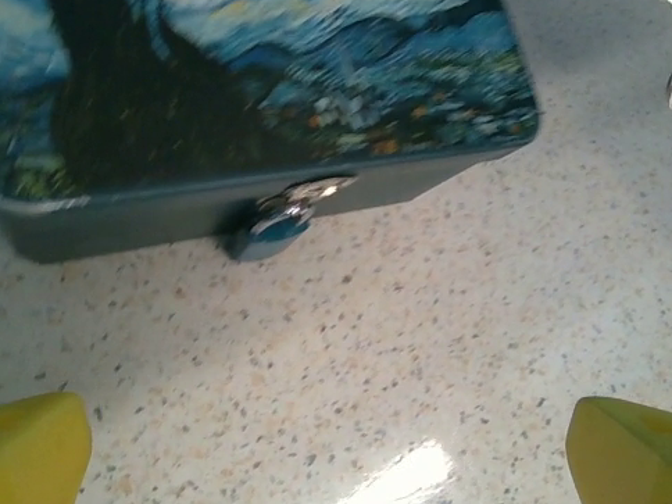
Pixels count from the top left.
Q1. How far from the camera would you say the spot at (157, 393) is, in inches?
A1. Approx. 7.3 in

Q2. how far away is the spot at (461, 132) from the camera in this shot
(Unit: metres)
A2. Approx. 0.169 m

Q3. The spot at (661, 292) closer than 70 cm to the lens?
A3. Yes

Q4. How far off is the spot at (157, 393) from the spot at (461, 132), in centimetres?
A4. Approx. 13.3 cm

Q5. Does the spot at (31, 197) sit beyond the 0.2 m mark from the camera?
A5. No

